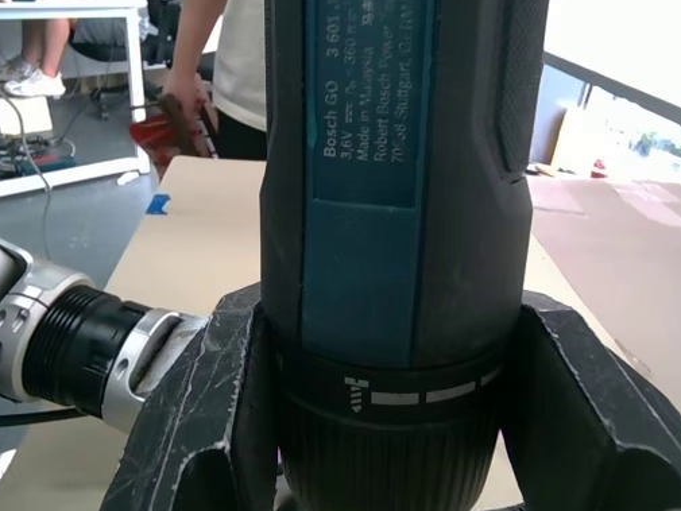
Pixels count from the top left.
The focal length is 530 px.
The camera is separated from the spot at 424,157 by 0.06 metres.
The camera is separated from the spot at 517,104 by 0.06 metres.
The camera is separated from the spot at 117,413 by 0.24 metres.
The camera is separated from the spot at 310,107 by 0.06 metres.
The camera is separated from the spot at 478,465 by 0.08 metres.
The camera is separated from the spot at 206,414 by 0.06 metres.
